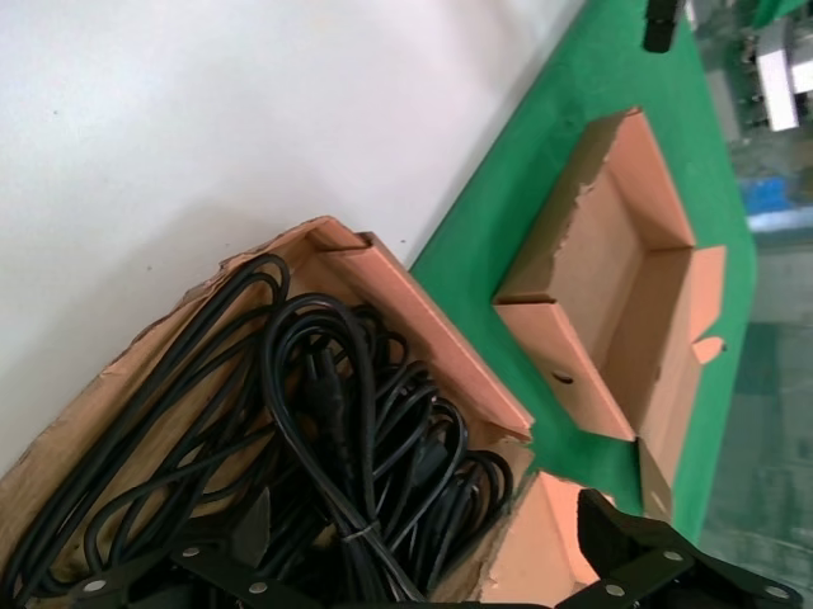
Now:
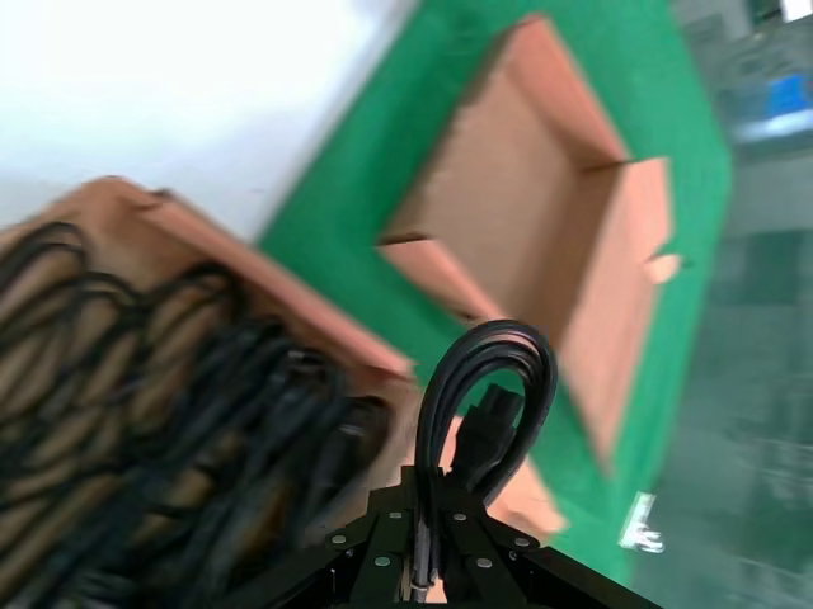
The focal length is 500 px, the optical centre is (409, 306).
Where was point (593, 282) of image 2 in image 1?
[669, 357]
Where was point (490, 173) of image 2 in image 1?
[581, 245]
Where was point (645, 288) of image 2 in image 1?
[693, 368]
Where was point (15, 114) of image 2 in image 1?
[228, 150]
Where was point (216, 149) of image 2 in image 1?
[374, 199]
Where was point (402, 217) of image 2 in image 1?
[523, 280]
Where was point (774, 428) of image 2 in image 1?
[757, 519]
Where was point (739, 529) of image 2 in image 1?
out of view
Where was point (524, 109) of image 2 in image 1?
[608, 190]
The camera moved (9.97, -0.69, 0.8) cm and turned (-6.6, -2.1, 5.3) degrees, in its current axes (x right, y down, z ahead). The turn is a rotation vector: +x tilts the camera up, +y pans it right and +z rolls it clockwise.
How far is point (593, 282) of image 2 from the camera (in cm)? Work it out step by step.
In image 1: (669, 357)
Lens distortion: small
Corrected for the turn = (669, 357) rotated by (6.6, 2.1, -5.3) degrees = (693, 274)
Shift in x = 693 - 593 = 100 px
Pixels from centre = 693 - 409 = 284 px
Depth = (focal length * move right - pixels from centre * move ahead) / shift = (500 * 9.97 - 284 * 0.8) / 100 = (4985 - 227.2) / 100 = 4757.8 / 100 = 47.6 cm
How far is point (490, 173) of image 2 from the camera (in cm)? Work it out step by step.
In image 1: (581, 245)
Lens distortion: small
Corrected for the turn = (581, 245) rotated by (6.6, 2.1, -5.3) degrees = (597, 167)
Shift in x = 597 - 490 = 107 px
Pixels from centre = 597 - 409 = 188 px
Depth = (focal length * move right - pixels from centre * move ahead) / shift = (500 * 9.97 - 188 * 0.8) / 107 = (4985 - 150.4) / 107 = 4834.6 / 107 = 45.2 cm
